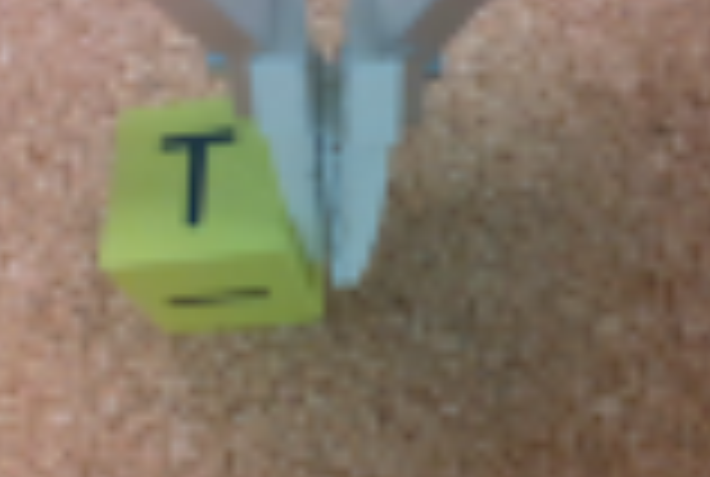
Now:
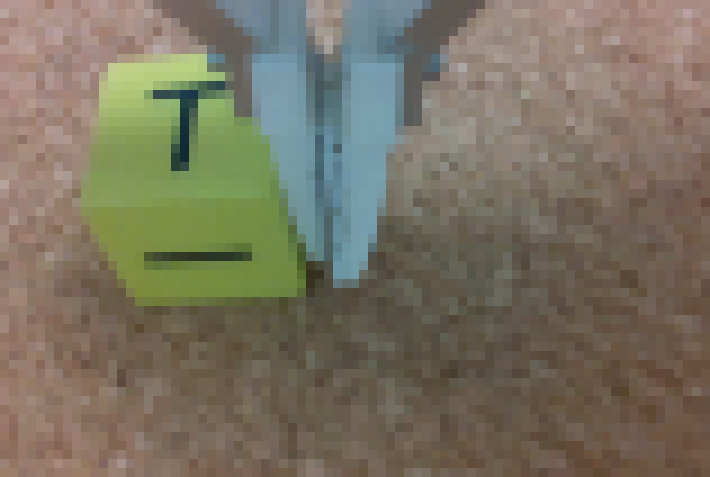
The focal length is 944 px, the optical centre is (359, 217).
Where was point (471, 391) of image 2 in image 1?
[253, 426]
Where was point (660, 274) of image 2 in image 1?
[430, 295]
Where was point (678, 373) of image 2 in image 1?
[439, 393]
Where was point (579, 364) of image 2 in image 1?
[351, 391]
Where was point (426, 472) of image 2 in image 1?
out of view
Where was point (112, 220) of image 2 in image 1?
moved
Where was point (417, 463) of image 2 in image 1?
out of view
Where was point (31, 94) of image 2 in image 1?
out of view
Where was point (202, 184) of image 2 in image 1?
moved
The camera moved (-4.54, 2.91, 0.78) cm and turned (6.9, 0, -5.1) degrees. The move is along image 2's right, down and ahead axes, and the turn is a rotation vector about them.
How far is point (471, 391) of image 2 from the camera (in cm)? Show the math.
Same point in image 1: (253, 426)
Lens distortion: small
Without the rotation = (253, 426) rotated by (-6.9, 0, 5.1) degrees = (225, 538)
Shift in x = 225 − 471 = -246 px
Pixels from centre = 225 − 359 = -134 px
Depth = (focal length × move right − pixels from centre × move ahead) ÷ shift = (944 × (-4.54) − (-134) × 0.78) ÷ (-246) = (-4285.76 − (-104.52)) ÷ (-246) = -4181.24 ÷ (-246) = 17.0 cm
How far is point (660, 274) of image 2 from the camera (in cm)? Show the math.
Same point in image 1: (430, 295)
Lens distortion: small
Without the rotation = (430, 295) rotated by (-6.9, 0, 5.1) degrees = (419, 417)
Shift in x = 419 − 660 = -241 px
Pixels from centre = 419 − 359 = 60 px
Depth = (focal length × move right − pixels from centre × move ahead) ÷ shift = (944 × (-4.54) − 60 × 0.78) ÷ (-241) = (-4285.76 − 46.8) ÷ (-241) = -4332.56 ÷ (-241) = 18.0 cm
